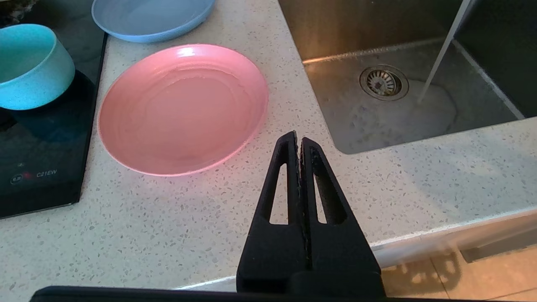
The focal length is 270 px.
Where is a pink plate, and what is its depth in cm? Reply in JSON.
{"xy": [182, 108], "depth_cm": 36.7}
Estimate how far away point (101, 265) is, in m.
0.258
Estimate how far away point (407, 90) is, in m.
0.637
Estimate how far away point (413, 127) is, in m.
0.582
